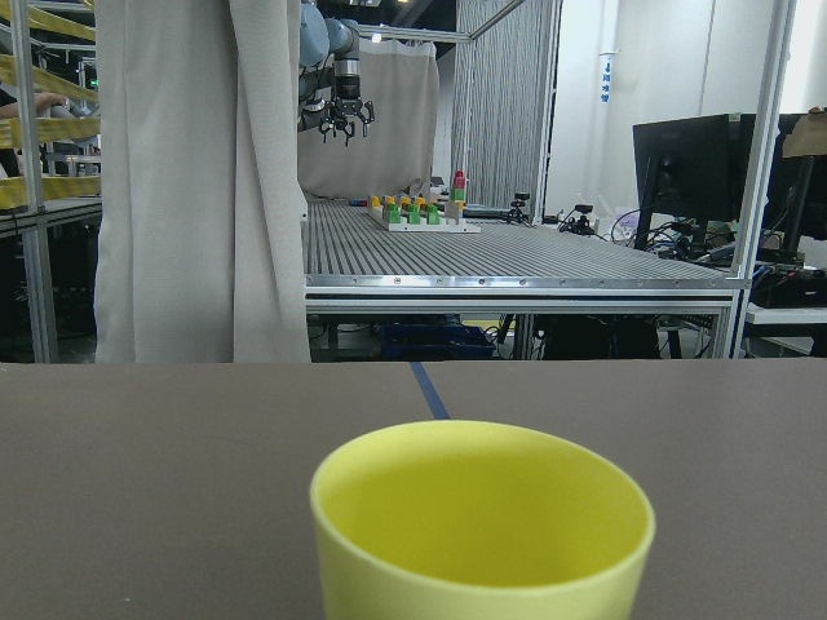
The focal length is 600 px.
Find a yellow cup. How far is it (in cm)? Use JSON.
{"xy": [504, 535], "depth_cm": 18.2}
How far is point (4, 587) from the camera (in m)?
0.23
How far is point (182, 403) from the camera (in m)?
0.41
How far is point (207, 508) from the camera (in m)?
0.29
